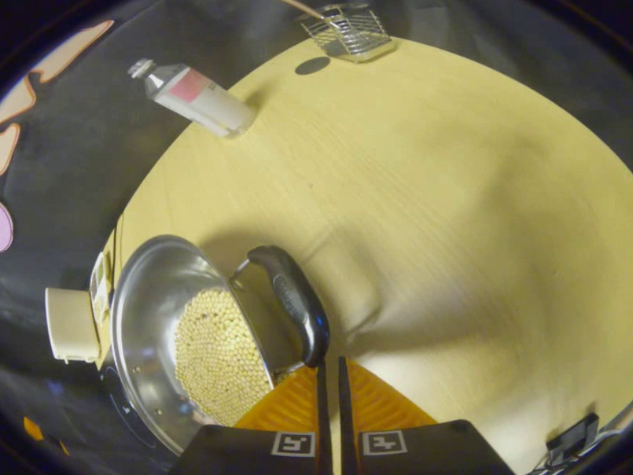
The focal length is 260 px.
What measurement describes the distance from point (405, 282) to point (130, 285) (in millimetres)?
286

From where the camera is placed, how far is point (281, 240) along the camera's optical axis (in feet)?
0.74

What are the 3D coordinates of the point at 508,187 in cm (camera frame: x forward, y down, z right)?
(14.6, -4.7, 14.2)

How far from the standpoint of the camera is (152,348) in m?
0.24

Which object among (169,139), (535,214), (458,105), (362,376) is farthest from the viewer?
(169,139)

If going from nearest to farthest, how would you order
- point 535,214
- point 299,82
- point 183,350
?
1. point 535,214
2. point 183,350
3. point 299,82

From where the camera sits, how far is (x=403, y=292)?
0.16m

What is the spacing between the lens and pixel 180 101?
219 millimetres

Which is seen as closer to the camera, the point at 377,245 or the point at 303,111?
the point at 377,245

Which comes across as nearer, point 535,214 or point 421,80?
point 535,214

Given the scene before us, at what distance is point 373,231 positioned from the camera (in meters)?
0.19

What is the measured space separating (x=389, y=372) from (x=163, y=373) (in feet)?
0.91

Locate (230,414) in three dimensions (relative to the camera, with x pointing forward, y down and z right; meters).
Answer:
(0.191, 0.205, -0.095)

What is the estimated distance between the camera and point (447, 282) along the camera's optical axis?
0.15 metres

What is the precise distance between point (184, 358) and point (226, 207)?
210mm

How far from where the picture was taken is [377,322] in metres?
0.17

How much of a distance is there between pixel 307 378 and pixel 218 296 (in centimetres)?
15.9

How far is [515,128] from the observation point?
0.15 m

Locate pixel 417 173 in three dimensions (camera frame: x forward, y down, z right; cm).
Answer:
(18.4, -6.0, 7.9)

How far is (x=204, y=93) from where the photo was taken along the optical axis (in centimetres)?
22.8

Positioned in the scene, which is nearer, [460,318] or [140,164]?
[460,318]

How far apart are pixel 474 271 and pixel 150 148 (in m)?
0.56

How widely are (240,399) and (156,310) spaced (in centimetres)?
15.3
